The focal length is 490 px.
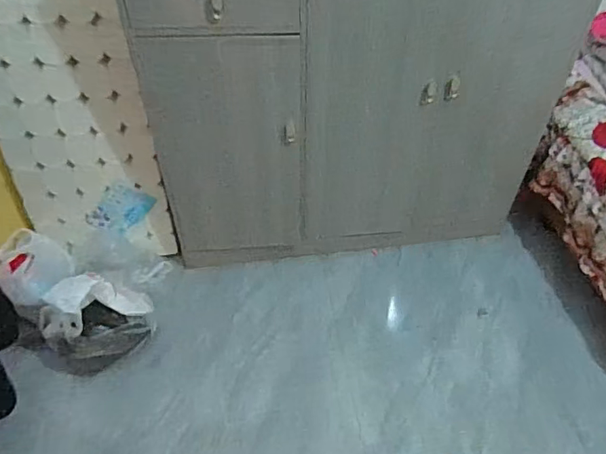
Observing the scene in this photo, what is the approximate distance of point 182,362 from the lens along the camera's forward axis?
4.894 feet

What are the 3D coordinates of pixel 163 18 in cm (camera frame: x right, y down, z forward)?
(-32.1, -48.7, 120.0)

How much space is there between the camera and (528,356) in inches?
58.38

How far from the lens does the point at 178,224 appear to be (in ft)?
5.443

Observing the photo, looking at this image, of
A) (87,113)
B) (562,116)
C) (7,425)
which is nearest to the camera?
(7,425)

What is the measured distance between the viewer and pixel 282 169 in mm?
1524

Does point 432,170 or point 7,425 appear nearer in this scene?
point 7,425

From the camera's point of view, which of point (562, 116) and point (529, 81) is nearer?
point (529, 81)

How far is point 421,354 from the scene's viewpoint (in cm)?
149.3

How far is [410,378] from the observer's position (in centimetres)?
143.8

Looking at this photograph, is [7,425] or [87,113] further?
[87,113]

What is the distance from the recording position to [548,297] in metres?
1.595

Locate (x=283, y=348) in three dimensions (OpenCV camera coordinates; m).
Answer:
(-0.054, 0.382, 1.510)

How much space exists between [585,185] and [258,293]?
3.717 ft

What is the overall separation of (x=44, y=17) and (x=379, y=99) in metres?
0.896

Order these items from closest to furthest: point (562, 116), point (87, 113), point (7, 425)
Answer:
point (7, 425) → point (87, 113) → point (562, 116)

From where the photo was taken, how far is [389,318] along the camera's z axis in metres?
1.570

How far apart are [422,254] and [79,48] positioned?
4.102ft

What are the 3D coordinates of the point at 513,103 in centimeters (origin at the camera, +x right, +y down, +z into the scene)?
(65.5, -38.2, 147.7)

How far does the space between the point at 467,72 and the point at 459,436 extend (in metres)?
1.034

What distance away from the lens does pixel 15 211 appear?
5.059 feet

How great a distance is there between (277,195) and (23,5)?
0.815m

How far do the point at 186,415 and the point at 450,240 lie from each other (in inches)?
42.50
